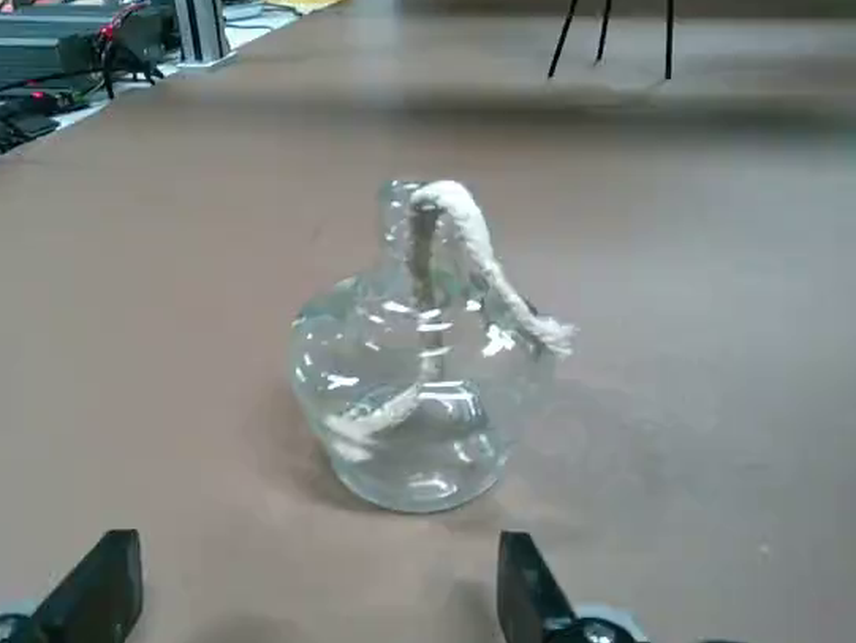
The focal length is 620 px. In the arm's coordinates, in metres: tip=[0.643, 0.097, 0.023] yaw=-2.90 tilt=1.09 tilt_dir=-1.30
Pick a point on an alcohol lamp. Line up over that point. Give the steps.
Alcohol lamp: pixel (409, 404)
Where the gripper would land: (329, 587)
Error right in the picture ≈ 0.023 m
Error up in the picture ≈ 0.027 m
Picture right, in the arm's axes = (cos(yaw), sin(yaw)) = (cos(-2.90), sin(-2.90)) = (-0.971, -0.239)
Picture up, in the arm's axes = (-sin(yaw), cos(yaw)) = (0.239, -0.971)
Move = error right * picture right + error up * picture up = 0.023 * (-0.971, -0.239) + 0.027 * (0.239, -0.971) = (-0.016, -0.032) m
Target = tip + move = (0.643, 0.097) + (-0.016, -0.032) = (0.627, 0.065) m
Length of the move = sqrt((-0.016)^2 + (-0.032)^2) = 0.036 m
Lined up to begin with (within 0.02 m)? 0.036 >= 0.02, so no
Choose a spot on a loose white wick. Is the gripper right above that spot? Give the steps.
Loose white wick: pixel (473, 254)
Where the gripper would land: (329, 587)
Error right in the picture ≈ 0.040 m
Error up in the picture ≈ 0.038 m
Picture right, in the arm's axes = (cos(yaw), sin(yaw)) = (cos(-2.90), sin(-2.90)) = (-0.971, -0.239)
Picture up, in the arm's axes = (-sin(yaw), cos(yaw)) = (0.239, -0.971)
Move = error right * picture right + error up * picture up = 0.040 * (-0.971, -0.239) + 0.038 * (0.239, -0.971) = (-0.030, -0.046) m
Target = tip + move = (0.643, 0.097) + (-0.030, -0.046) = (0.613, 0.051) m
Length of the move = sqrt((-0.030)^2 + (-0.046)^2) = 0.055 m
Lined up (within 0.02 m)? 0.055 >= 0.02, so no
